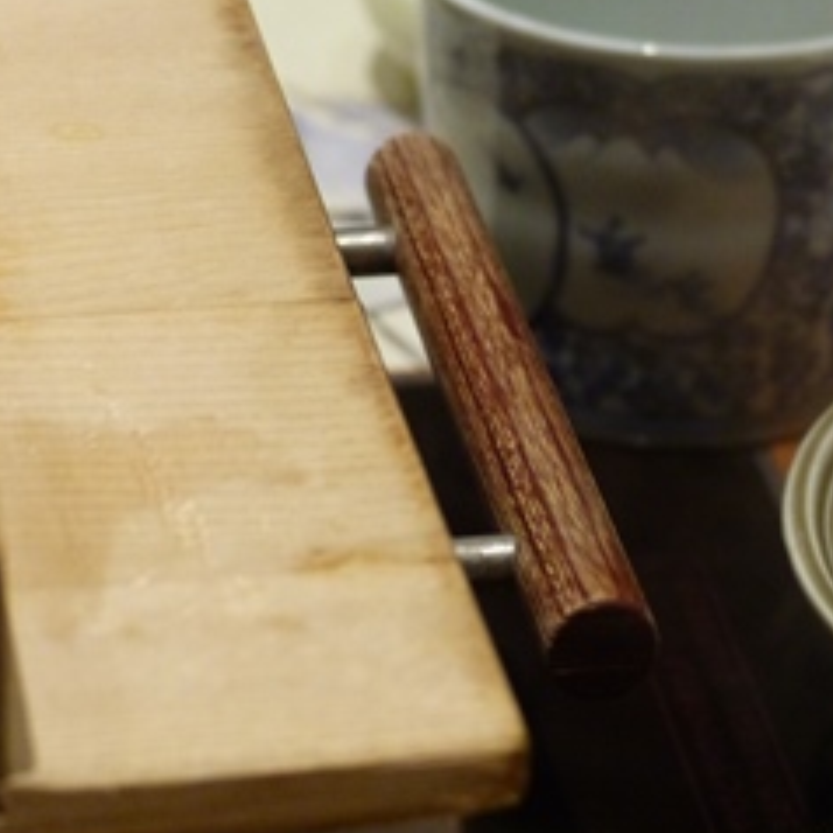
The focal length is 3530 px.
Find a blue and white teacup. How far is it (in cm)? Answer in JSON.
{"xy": [691, 117], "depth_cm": 48.5}
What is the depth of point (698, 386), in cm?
51.3
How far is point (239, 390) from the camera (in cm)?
37.4
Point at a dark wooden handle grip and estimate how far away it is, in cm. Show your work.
Pixel: (516, 421)
Opposite edges: (397, 141), (621, 687)
Span in the image = sqrt((621 - 397)**2 + (687 - 141)**2) = 590 px
Real span ~ 6.5 cm
Depth = focal length * real span / span in the image = 3530 * 6.5 / 590 = 38.9 cm
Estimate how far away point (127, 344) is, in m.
0.378
